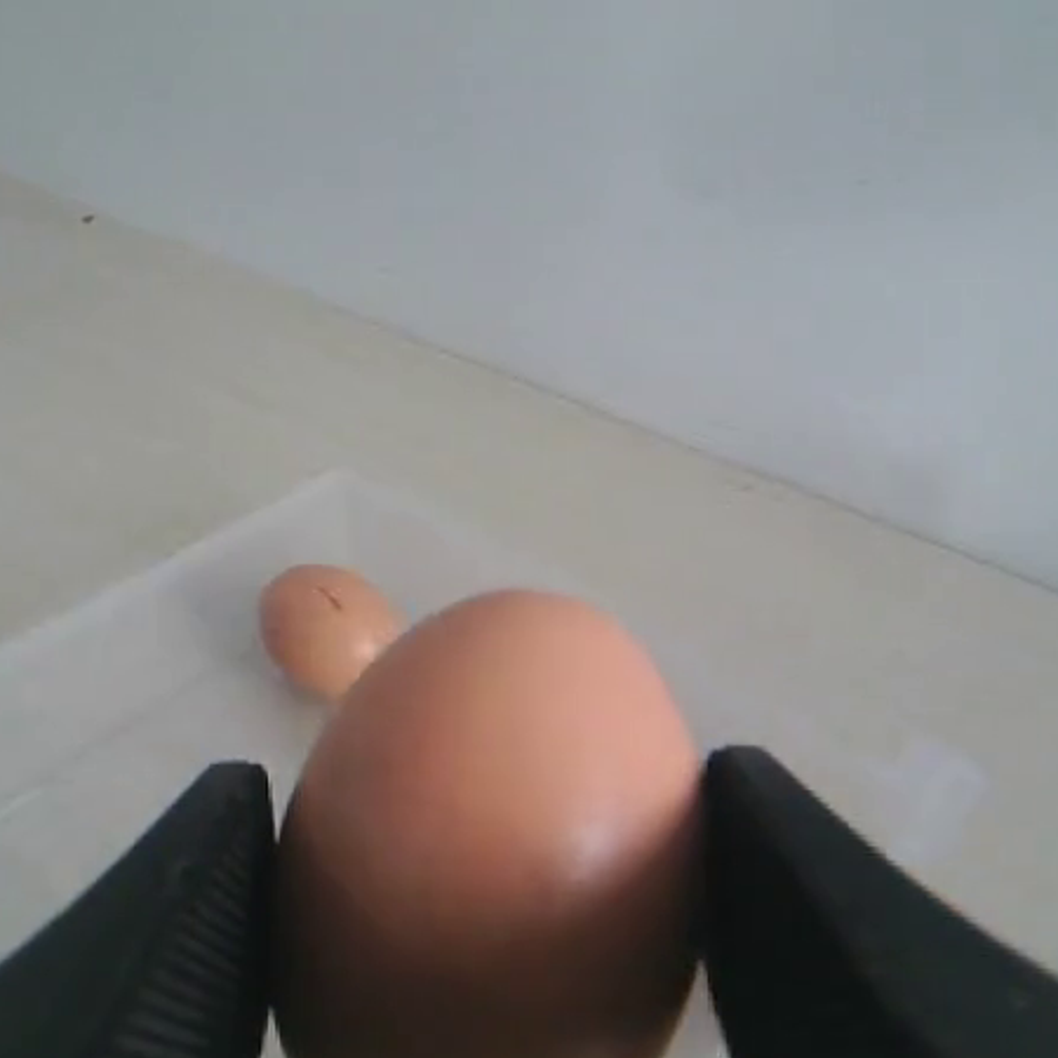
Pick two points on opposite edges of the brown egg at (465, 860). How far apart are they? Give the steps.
True span ~ 3.8 cm
Opposite edges: (278, 860), (694, 860)
Span in the image = 694 - 278 = 416 px
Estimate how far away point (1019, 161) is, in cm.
40.5
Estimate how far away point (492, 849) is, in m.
0.095
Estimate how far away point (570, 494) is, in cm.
53.2
